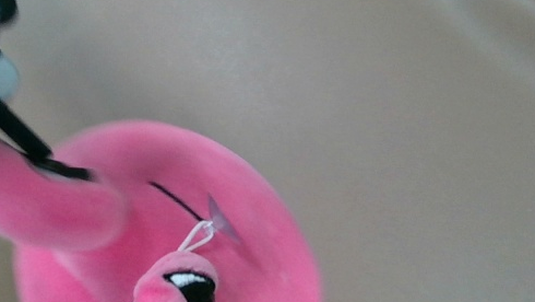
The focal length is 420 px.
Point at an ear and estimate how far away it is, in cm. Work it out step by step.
Location: (30, 207)
Opposite edges: (8, 238), (35, 168)
Apparent span = sqrt((35 - 8)^2 + (238 - 168)^2) = 75 px
Actual span ≈ 2.7 cm
Distance = focal length * actual span / apparent span = 420 * 2.7 / 75 = 15.1 cm
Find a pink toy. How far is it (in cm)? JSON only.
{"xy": [173, 202], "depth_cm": 19.3}
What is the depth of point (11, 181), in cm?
15.2
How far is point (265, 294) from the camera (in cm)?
17.3
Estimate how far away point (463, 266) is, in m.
0.436
